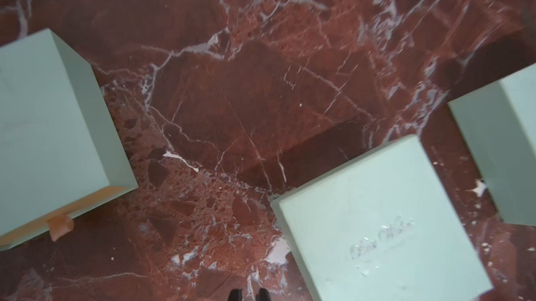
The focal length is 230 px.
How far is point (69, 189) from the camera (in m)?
0.121
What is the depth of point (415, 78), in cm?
17.4
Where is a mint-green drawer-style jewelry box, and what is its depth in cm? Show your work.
Location: (514, 118)
Endpoints: (511, 74), (511, 223)
Size in pixels = 223 - 74 = 149 px
Physical size ≈ 9.6 cm
Distance = focal length · physical size / size in pixels = 230 · 9.6 / 149 = 14.8 cm
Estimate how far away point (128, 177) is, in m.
0.148
